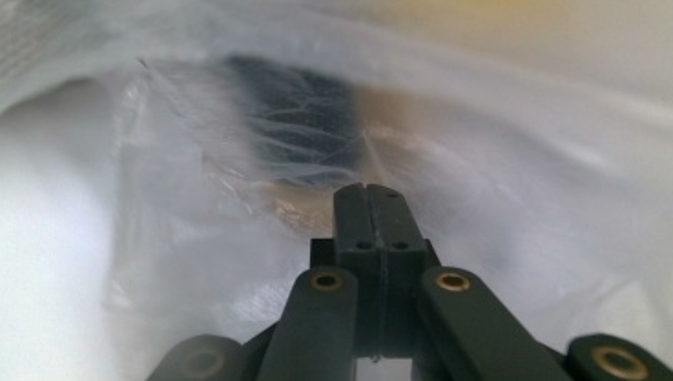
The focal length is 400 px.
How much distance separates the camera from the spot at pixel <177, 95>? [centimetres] About 17.8 cm
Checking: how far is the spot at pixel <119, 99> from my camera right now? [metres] About 0.177 m
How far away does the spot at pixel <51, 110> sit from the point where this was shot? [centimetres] About 17.5 cm
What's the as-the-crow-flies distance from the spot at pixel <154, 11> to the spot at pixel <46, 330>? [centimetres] About 14.1 cm
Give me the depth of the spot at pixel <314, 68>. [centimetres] About 18.2 cm
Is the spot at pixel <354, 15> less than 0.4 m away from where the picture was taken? Yes
